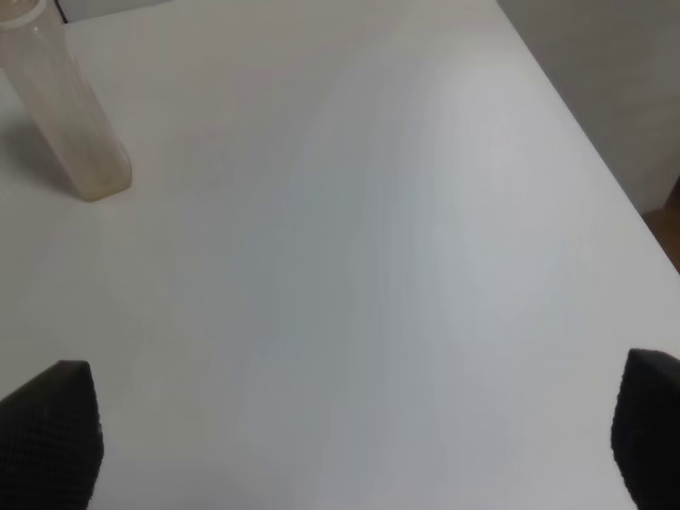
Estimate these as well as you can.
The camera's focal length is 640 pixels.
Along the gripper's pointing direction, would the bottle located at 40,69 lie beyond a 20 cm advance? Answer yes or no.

Yes

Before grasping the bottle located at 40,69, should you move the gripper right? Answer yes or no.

No

